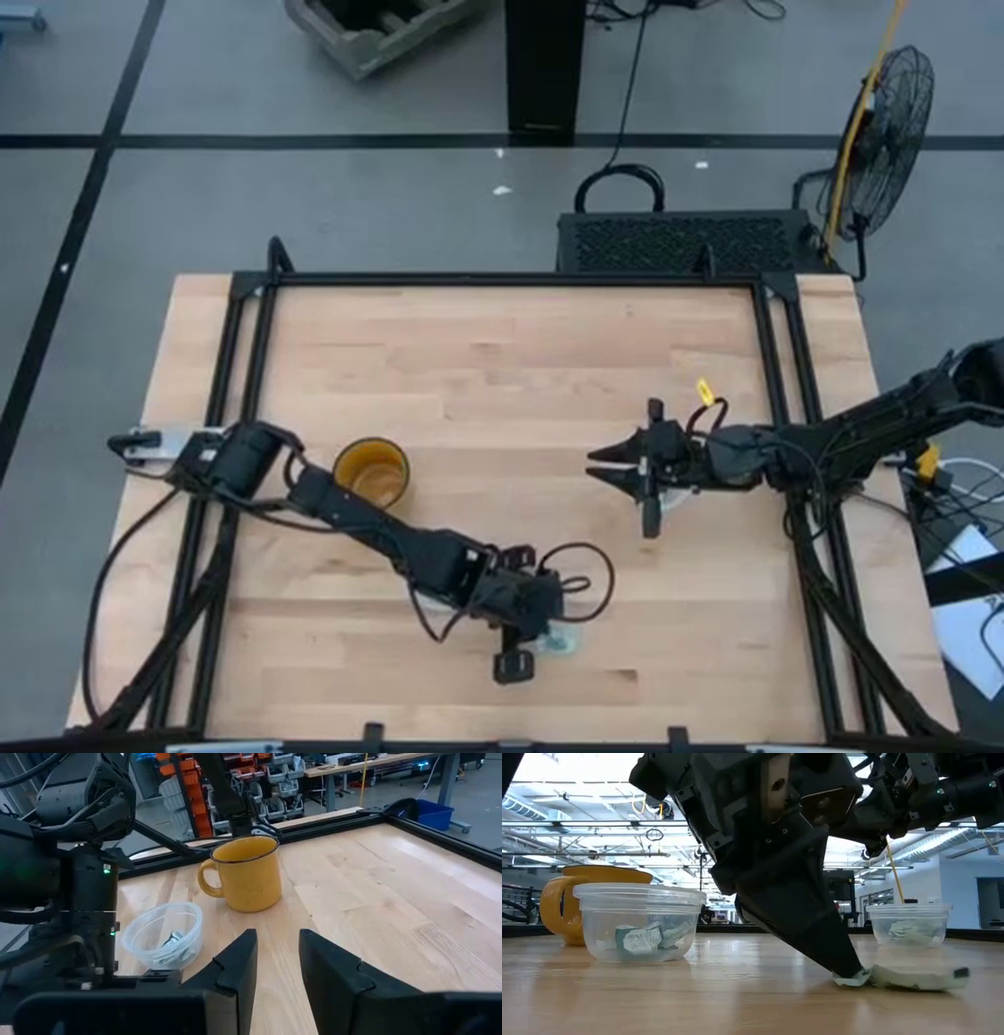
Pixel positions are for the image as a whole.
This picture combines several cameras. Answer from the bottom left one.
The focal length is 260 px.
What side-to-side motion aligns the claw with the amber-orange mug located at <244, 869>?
left 0.9 inches
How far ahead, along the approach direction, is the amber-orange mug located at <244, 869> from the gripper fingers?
roughly 10.2 inches
